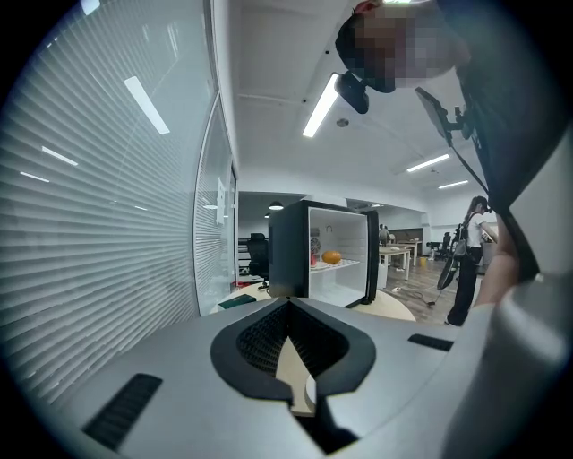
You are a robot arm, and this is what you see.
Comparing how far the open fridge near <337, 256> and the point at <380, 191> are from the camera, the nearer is the open fridge near <337, 256>.
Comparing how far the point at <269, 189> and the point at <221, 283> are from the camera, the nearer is the point at <221, 283>.
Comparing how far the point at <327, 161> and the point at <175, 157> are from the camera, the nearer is the point at <175, 157>.
